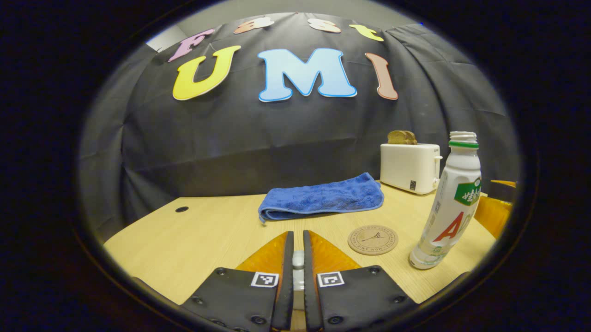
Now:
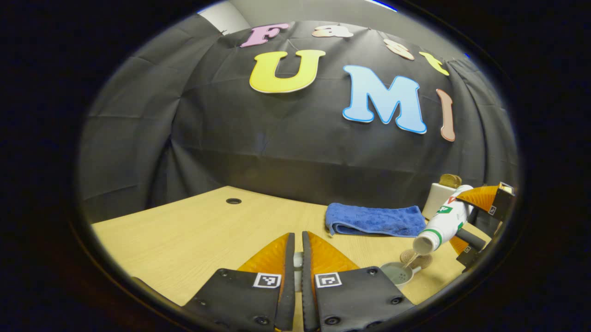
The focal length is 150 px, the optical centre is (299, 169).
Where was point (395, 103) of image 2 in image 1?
[315, 73]
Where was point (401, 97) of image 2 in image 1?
[322, 66]
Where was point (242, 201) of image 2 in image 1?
[189, 207]
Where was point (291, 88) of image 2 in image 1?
[207, 88]
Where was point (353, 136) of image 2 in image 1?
[274, 117]
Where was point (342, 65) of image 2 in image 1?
[258, 53]
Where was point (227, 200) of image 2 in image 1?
[176, 210]
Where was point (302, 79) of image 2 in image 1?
[216, 77]
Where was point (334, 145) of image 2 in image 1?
[256, 131]
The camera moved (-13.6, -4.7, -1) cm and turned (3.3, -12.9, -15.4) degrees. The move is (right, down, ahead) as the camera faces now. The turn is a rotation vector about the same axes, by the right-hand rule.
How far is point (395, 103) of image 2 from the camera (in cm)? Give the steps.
In image 1: (315, 73)
Lens distortion: too large to triangulate
Depth ~ 51.4 cm
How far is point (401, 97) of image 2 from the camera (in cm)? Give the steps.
In image 1: (322, 66)
Lens distortion: too large to triangulate
Depth ~ 50.1 cm
